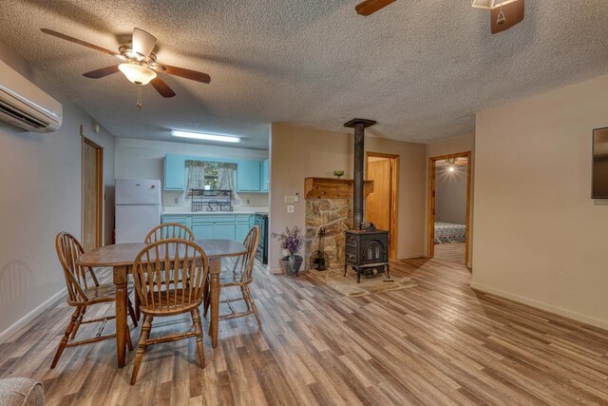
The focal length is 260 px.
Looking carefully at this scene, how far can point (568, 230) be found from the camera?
2723mm

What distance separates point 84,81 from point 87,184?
203cm

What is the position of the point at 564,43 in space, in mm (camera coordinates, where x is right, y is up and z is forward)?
(1999, 1224, 1959)

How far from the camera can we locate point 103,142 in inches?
177

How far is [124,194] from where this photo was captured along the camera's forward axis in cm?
472

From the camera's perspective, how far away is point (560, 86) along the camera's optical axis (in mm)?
2689

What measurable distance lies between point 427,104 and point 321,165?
1.91 meters

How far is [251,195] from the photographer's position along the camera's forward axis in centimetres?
641

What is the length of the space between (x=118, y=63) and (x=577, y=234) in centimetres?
490

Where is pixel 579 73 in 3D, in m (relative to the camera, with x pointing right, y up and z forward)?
(2.62, 1.23, 2.43)

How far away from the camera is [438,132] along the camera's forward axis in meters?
4.58

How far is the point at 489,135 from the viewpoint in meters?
3.38

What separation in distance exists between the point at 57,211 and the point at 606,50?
5510mm

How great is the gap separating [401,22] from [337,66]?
68cm

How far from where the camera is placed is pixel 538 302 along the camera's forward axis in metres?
2.93

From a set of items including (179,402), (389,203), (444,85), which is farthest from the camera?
(389,203)

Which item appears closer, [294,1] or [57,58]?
[294,1]

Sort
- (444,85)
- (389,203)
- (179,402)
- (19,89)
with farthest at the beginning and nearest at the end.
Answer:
1. (389,203)
2. (444,85)
3. (19,89)
4. (179,402)

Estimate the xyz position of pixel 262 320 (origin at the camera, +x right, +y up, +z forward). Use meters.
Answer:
(-0.42, -1.18, 2.57)

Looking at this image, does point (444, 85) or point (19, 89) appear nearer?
point (19, 89)

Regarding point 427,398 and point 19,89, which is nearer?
point 427,398

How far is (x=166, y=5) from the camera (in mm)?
1653

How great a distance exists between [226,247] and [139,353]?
971 millimetres
